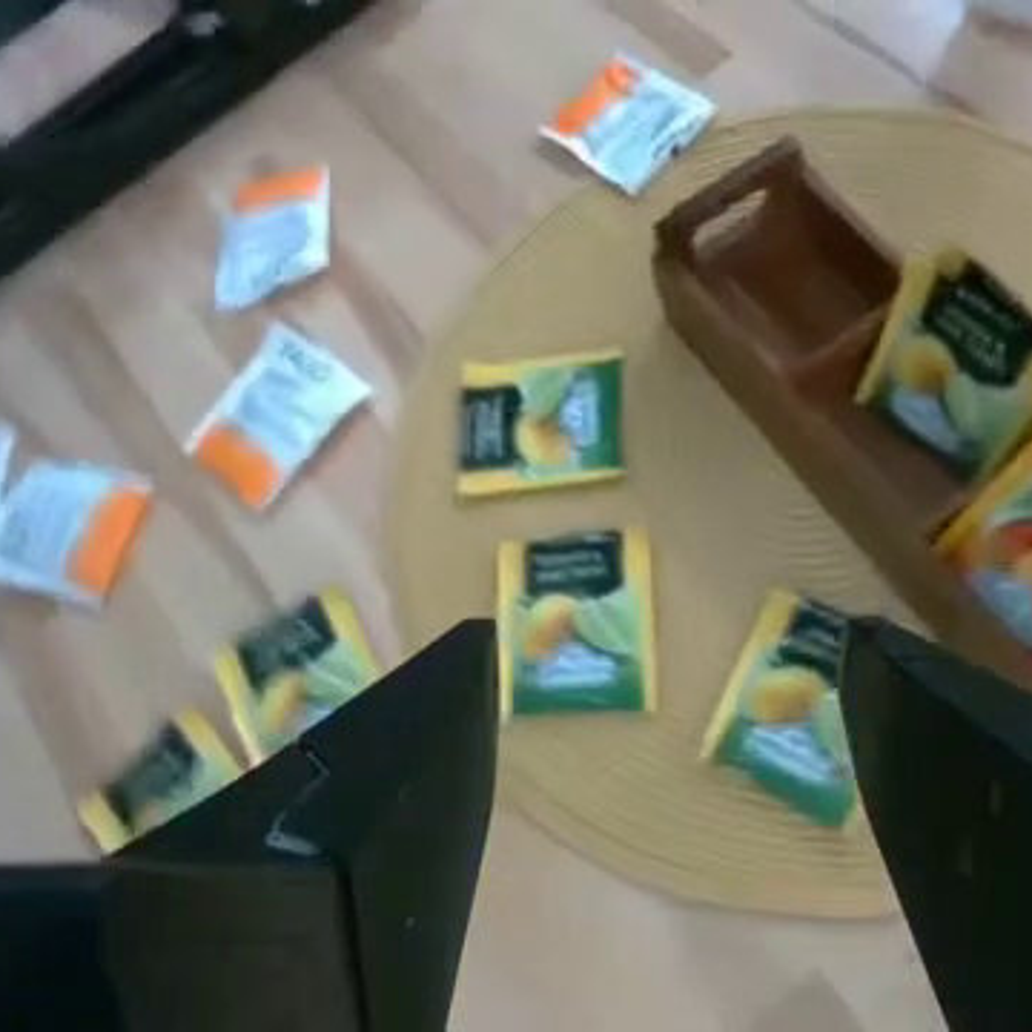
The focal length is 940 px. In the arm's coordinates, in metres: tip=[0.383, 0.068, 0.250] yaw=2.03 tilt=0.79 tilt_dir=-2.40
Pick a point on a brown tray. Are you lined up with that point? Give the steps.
Brown tray: at (772, 262)
Spot straight below the gripper: (820, 817)
Error right in the picture ≈ -0.001 m
Error up in the picture ≈ 0.238 m
Picture right, in the arm's axes = (cos(yaw), sin(yaw)) = (cos(2.03), sin(2.03)) = (-0.443, 0.896)
Picture up, in the arm's axes = (-sin(yaw), cos(yaw)) = (-0.896, -0.443)
Move = error right × picture right + error up × picture up = -0.001 × (-0.443, 0.896) + 0.238 × (-0.896, -0.443) = (-0.213, -0.106) m
Goal = tip + move = (0.383, 0.068) + (-0.213, -0.106) = (0.170, -0.038) m
Length of the move = √((-0.213)² + (-0.106)²) = 0.238 m
Lined up (within 0.02 m)? 0.238 ≥ 0.02, so no
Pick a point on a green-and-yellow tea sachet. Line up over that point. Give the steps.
Green-and-yellow tea sachet: at (964, 382)
Spot straight below the gripper: (820, 817)
Error right in the picture ≈ 0.066 m
Error up in the picture ≈ 0.146 m
Picture right, in the arm's axes = (cos(yaw), sin(yaw)) = (cos(2.03), sin(2.03)) = (-0.443, 0.896)
Picture up, in the arm's axes = (-sin(yaw), cos(yaw)) = (-0.896, -0.443)
Move = error right × picture right + error up × picture up = 0.066 × (-0.443, 0.896) + 0.146 × (-0.896, -0.443) = (-0.160, -0.006) m
Goal = tip + move = (0.383, 0.068) + (-0.160, -0.006) = (0.223, 0.062) m
Length of the move = √((-0.160)² + (-0.006)²) = 0.160 m
Lined up before the move (within 0.02 m)? 0.160 ≥ 0.02, so no
